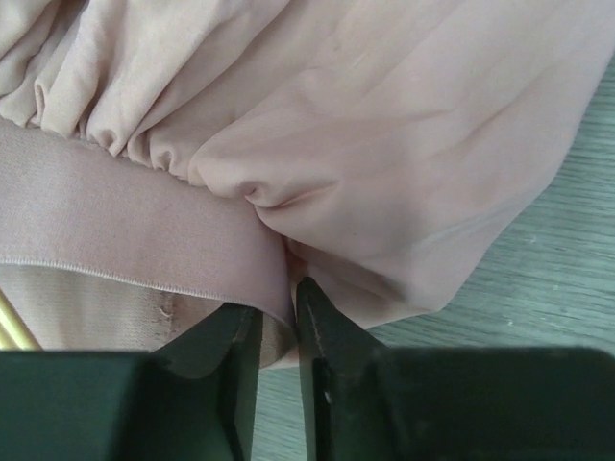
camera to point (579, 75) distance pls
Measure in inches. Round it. 5
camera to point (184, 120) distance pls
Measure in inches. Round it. 5
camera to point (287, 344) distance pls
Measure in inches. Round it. 6
